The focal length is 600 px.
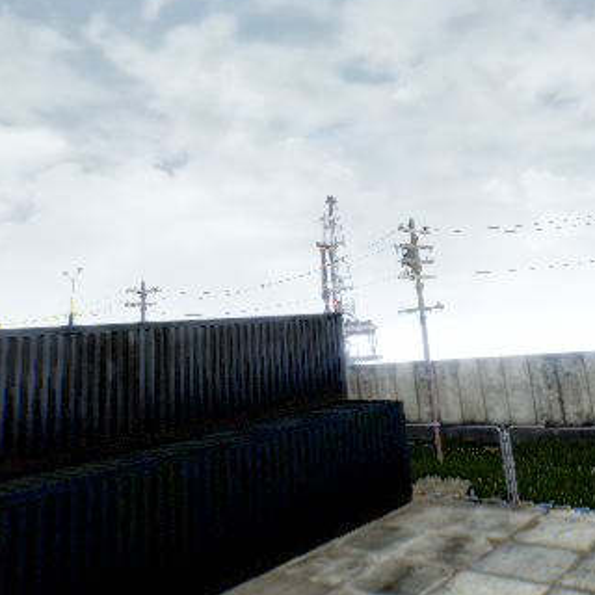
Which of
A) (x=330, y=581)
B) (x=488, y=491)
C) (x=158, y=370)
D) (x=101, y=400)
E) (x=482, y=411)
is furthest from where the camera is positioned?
(x=482, y=411)

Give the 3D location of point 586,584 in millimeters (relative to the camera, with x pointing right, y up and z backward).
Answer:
(5766, -5484, -12383)

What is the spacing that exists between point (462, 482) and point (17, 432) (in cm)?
1443

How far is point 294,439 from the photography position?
54.9 ft

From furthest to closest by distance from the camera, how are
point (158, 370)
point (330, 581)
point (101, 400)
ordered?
point (158, 370) → point (101, 400) → point (330, 581)

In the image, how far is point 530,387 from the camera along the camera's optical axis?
84.9 ft

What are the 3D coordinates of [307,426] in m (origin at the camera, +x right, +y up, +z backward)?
(0.42, -3.27, -17.06)

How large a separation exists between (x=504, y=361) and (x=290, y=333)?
1148 centimetres

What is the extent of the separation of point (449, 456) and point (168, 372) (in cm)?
1304

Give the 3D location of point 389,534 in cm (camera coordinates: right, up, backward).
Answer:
(259, -602, -1702)

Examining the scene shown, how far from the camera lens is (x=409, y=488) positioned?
19.8m

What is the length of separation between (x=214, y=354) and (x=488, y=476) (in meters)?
10.1

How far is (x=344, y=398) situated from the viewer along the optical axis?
21.9m

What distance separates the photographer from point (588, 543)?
566 inches

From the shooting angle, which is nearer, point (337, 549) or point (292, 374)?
point (337, 549)

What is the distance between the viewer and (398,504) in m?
19.4

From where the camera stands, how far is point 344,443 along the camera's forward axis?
1803cm

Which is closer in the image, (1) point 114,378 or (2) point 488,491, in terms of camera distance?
(1) point 114,378

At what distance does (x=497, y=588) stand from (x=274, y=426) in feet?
23.3

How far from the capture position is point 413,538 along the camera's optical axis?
16464 mm

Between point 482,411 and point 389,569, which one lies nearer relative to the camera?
point 389,569

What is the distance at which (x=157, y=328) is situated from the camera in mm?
17059

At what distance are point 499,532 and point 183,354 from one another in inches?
373
